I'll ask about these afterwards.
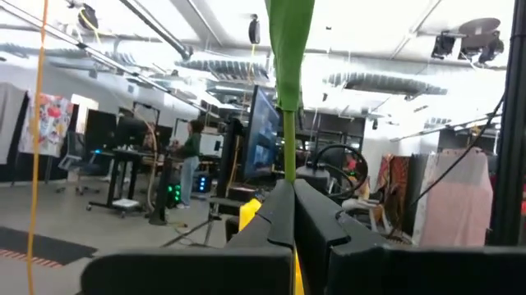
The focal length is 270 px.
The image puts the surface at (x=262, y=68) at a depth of 4.65 m.
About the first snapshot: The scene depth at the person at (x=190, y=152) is 4.94 m.
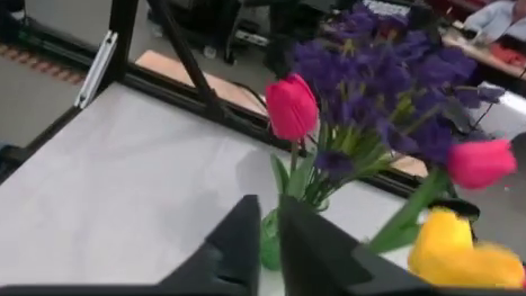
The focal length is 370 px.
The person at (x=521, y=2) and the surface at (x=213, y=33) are 2.50 m apart.
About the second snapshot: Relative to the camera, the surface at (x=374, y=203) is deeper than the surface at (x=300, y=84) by 0.48 m.
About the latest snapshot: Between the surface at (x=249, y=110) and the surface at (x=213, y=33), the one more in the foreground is the surface at (x=249, y=110).
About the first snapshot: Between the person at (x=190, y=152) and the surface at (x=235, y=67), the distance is 1.75 m.
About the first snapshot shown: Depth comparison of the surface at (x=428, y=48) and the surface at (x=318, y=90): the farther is the surface at (x=318, y=90).
